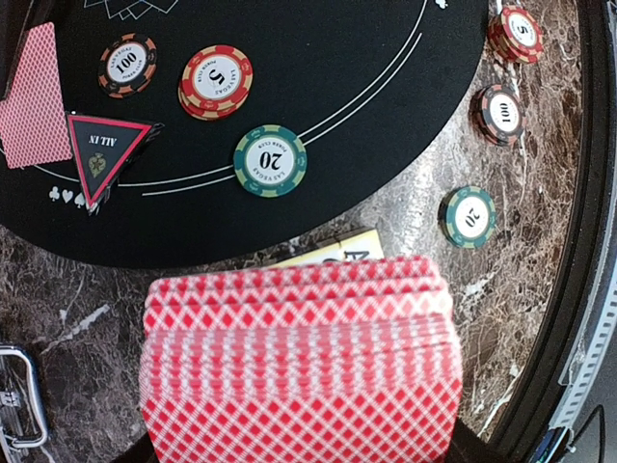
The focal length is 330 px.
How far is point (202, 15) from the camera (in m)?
0.169
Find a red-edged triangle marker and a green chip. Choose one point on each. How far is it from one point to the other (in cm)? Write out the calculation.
Red-edged triangle marker: pixel (103, 144), depth: about 16.4 cm
Green chip: pixel (271, 153), depth: about 17.5 cm
Gap in the image plane: about 9.9 cm
Depth gap = 17.5 - 16.4 = 1.1 cm
Straight-line distance = sqrt(gap in the image plane^2 + depth gap^2) = sqrt(9.9^2 + 1.1^2) = 10.0 cm
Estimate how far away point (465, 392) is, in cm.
21.3
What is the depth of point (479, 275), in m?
0.203
